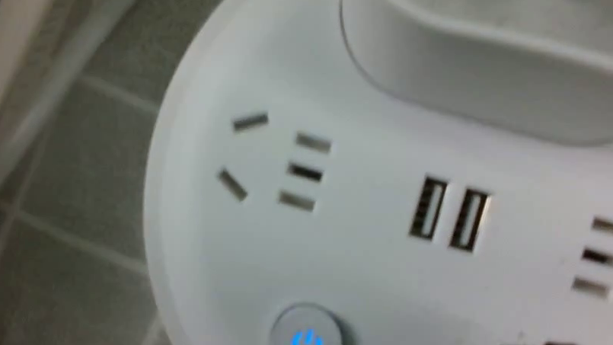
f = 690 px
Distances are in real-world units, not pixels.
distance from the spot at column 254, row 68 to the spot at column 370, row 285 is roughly 5.6 cm
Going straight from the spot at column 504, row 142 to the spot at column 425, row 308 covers 4.0 cm.
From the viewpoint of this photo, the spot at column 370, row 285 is 15.4 cm away.
